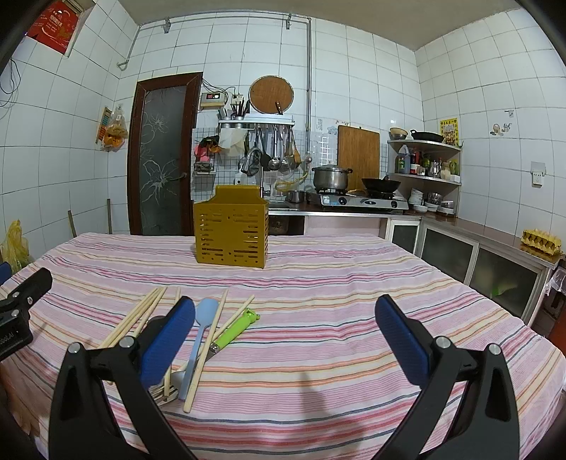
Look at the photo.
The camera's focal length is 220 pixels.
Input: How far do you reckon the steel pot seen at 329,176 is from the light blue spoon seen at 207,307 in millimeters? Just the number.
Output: 1286
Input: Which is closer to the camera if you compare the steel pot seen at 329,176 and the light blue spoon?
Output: light blue spoon
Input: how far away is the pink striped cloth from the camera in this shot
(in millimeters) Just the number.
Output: 167
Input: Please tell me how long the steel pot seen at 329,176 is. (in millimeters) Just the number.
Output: 238
